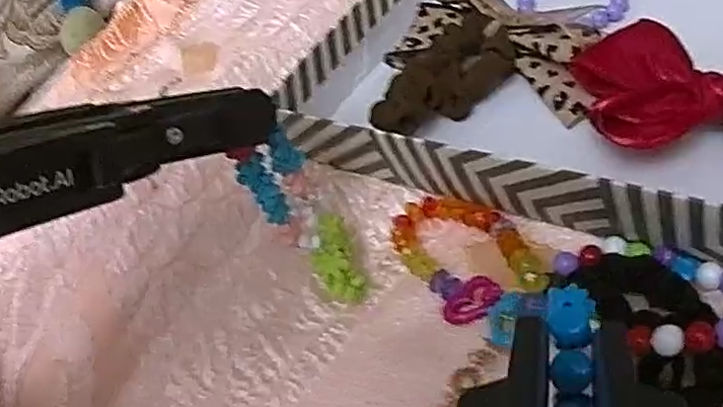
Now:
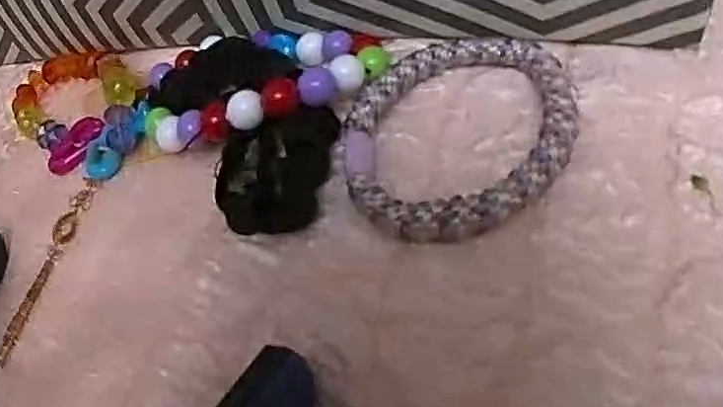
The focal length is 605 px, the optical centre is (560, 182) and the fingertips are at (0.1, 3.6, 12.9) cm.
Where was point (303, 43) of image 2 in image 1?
[703, 270]
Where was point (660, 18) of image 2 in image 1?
out of view
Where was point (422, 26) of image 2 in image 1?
out of view
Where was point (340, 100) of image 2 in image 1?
out of view
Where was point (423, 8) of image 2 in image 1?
out of view
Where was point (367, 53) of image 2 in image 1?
out of view
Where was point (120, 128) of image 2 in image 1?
[524, 305]
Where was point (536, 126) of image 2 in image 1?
out of view
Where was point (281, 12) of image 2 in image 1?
[689, 242]
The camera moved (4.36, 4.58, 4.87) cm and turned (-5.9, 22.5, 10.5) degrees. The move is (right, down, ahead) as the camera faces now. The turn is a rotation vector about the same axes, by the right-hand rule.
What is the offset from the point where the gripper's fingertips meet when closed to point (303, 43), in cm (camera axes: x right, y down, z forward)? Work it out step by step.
Match in image 1: (703, 270)
Lens distortion: too large to triangulate
Depth by eye ≈ 15.4 cm
Right of the camera ≈ -7.1 cm
Down from the camera ≈ -3.8 cm
From the fingertips = (right, down, depth) − fingertips = (-7.1, -3.8, 15.4) − (0.1, 3.6, 12.9) = (-7.2, -7.4, 2.5) cm
Is that point where the fingertips would close? no
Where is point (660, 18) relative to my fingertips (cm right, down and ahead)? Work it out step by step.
Match in image 1: out of view, so can't triangulate
Depth by eye ≈ 15.2 cm
Right of the camera ≈ 2.6 cm
Down from the camera ≈ -4.3 cm
From the fingertips = (right, down, depth) − fingertips = (2.6, -4.3, 15.2) − (0.1, 3.6, 12.9) = (2.5, -7.9, 2.3) cm
Is that point where the fingertips would close? no
